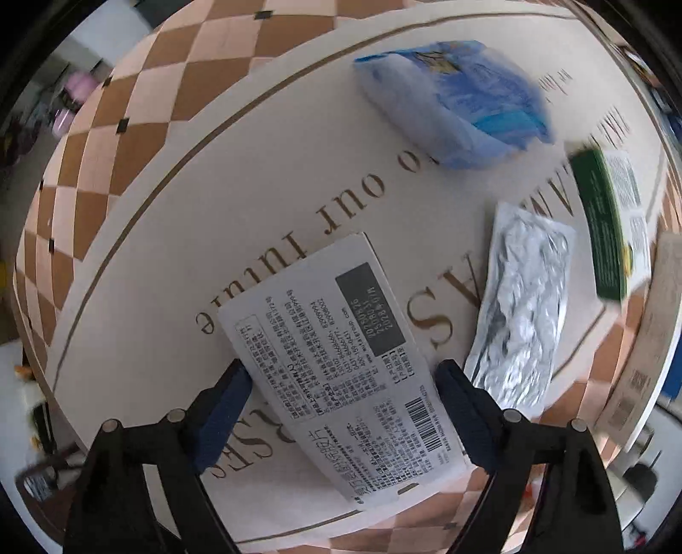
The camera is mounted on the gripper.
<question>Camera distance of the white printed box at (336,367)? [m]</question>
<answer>0.101</answer>
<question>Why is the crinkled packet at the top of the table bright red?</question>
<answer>It's blue, not red.</answer>
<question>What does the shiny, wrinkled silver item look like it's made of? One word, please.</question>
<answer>Foil</answer>
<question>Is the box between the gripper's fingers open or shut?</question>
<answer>It looks shut.</answer>
